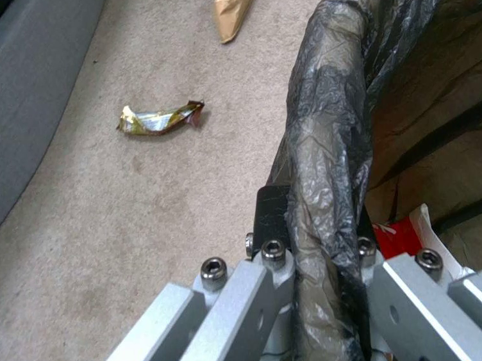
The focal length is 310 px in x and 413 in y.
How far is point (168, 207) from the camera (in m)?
0.570
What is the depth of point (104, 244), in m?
0.554
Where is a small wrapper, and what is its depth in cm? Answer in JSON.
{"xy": [149, 123], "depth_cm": 63.8}
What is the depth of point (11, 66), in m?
0.603
